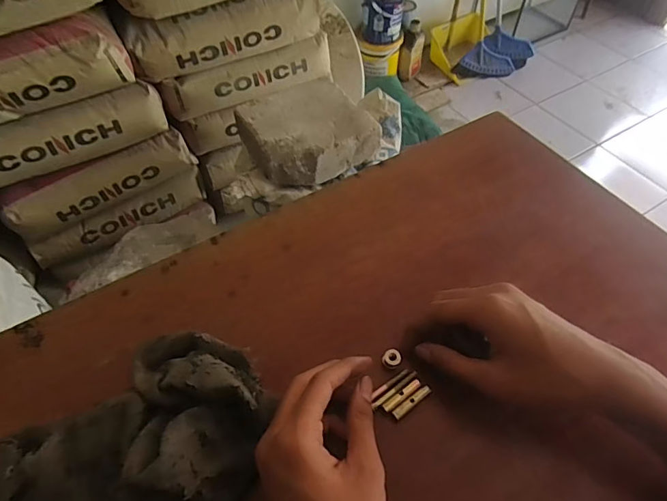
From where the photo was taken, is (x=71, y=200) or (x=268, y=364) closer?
(x=268, y=364)

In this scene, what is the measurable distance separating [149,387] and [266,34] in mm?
820

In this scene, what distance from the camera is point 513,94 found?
175.4 centimetres

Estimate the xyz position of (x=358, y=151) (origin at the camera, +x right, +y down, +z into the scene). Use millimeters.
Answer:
(44, -173, 767)

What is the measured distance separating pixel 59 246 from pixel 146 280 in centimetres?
70.7

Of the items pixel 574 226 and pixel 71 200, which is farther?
pixel 71 200

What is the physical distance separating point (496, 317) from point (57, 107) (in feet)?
2.79

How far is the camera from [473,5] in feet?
5.90

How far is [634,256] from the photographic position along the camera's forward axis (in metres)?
0.42

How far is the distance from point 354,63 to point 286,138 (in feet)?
2.26

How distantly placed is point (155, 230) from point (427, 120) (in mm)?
1097

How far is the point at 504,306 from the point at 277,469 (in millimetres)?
183

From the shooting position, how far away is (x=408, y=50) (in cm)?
175.1

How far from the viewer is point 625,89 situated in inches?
69.18

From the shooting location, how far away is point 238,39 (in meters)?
0.90

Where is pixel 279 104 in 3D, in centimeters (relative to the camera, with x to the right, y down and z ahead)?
(-10.0, -26.9, 80.4)

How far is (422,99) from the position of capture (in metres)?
1.80

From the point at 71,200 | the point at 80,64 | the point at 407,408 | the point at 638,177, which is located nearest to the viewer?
the point at 407,408

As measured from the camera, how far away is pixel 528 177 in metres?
0.49

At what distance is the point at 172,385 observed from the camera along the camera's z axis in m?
0.31

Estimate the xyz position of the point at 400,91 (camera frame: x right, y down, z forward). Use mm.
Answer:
(257, -607, 1670)

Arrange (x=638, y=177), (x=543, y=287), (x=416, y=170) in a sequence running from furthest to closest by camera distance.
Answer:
(x=638, y=177)
(x=416, y=170)
(x=543, y=287)

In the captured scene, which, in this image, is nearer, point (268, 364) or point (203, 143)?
point (268, 364)
